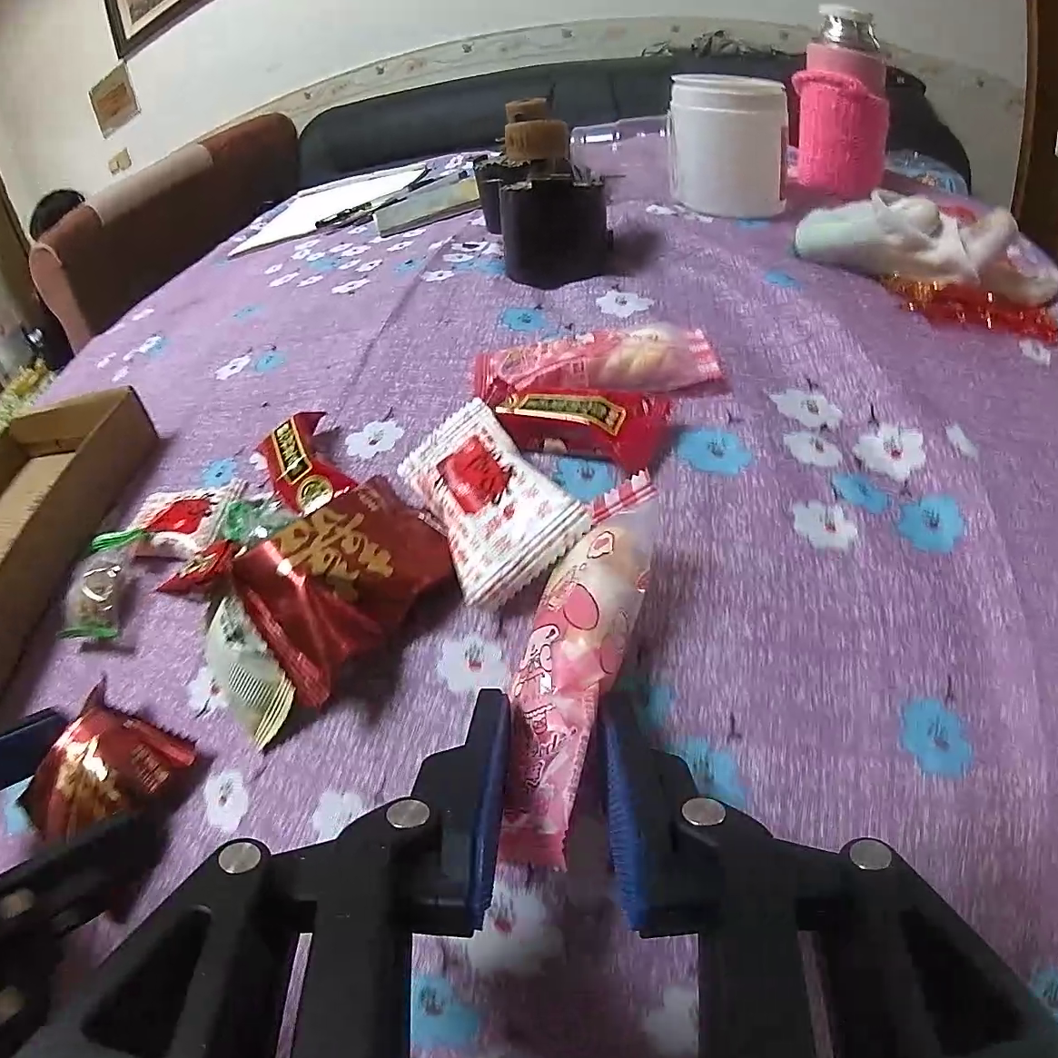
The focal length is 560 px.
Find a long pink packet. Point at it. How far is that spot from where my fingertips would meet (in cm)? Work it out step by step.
Where the fingertips would meet: at (552, 715), depth ≈ 12.9 cm
Long pink packet: at (587, 615), depth ≈ 12.3 cm
Ahead = object depth - fingertip depth = 12.3 - 12.9 = -0.6 cm
Right of the fingertips ≈ 0.8 cm
Down from the fingertips ≈ -2.5 cm
Straight-line distance = √(ahead² + right² + down²) = √((-0.6)² + 0.8² + (-2.5)²) = 2.7 cm
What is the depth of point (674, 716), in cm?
13.0
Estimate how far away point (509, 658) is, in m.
0.145
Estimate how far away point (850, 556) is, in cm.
14.8
